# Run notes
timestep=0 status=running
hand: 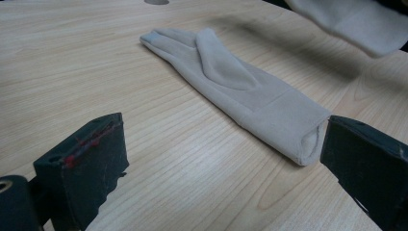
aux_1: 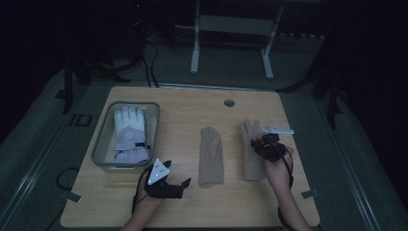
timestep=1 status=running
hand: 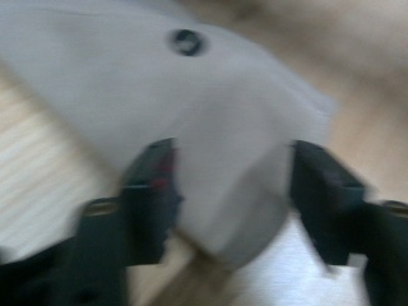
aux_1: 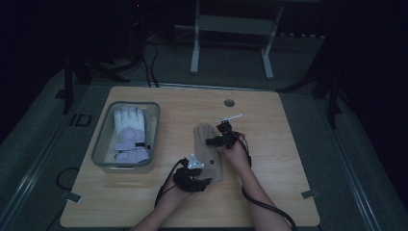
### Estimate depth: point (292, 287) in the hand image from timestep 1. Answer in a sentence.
Judging by eye, point (292, 287) in the hand image from timestep 1 is 10.9 cm from the camera.

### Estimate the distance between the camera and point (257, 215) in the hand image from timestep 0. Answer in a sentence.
Point (257, 215) in the hand image from timestep 0 sits 12.8 cm from the camera.

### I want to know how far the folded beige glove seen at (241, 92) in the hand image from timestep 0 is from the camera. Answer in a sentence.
The folded beige glove seen at (241, 92) in the hand image from timestep 0 is at a depth of 22.3 cm.

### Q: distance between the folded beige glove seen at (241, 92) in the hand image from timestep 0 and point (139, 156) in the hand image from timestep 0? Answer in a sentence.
As the crow flies, the folded beige glove seen at (241, 92) in the hand image from timestep 0 to point (139, 156) in the hand image from timestep 0 is 12.5 cm.

